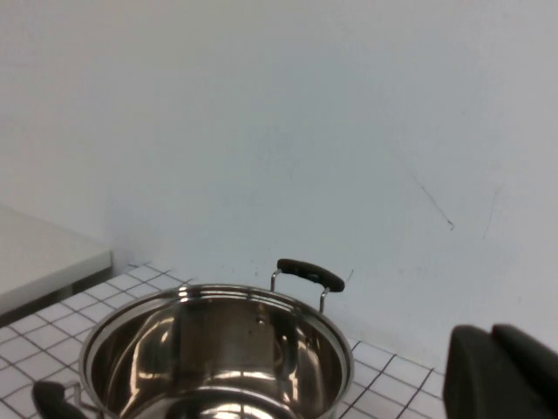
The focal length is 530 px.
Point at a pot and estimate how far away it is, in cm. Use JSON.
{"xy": [198, 351], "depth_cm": 53.0}
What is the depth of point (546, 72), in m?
0.50
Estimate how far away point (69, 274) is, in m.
0.84
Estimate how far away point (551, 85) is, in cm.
50.4
